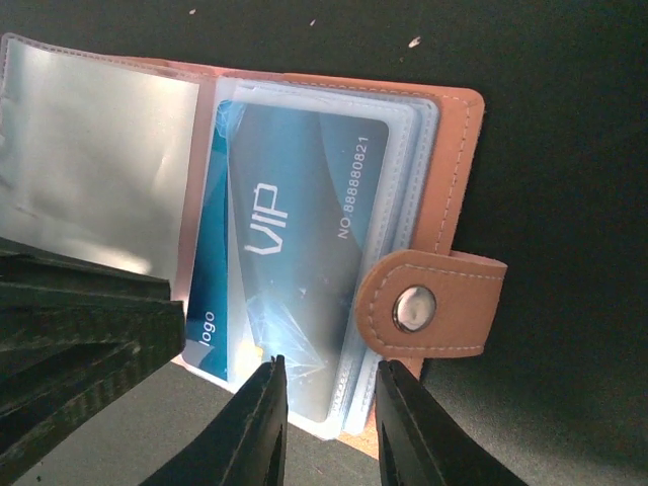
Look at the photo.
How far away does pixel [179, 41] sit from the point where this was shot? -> 14.2 centimetres
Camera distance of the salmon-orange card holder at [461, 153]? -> 10.8 centimetres
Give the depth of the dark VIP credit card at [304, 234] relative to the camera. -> 11.8 centimetres
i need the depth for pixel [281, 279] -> 12.1 centimetres
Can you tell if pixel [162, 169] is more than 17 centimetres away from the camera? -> No
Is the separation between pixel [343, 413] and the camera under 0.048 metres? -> No
